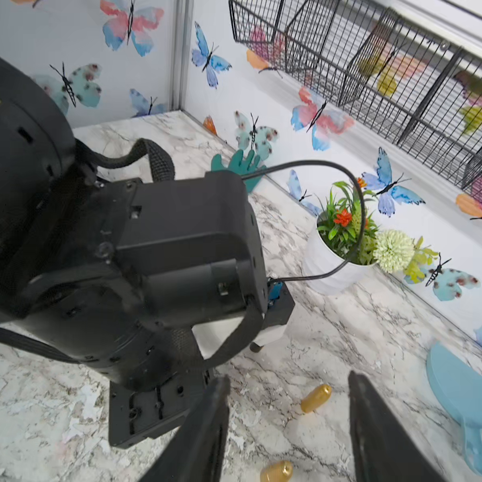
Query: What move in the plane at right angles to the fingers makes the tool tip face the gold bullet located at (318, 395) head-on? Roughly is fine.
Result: right 0.04 metres and down 0.23 metres
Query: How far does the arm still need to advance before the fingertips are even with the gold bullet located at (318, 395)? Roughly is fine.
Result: 0.16 metres
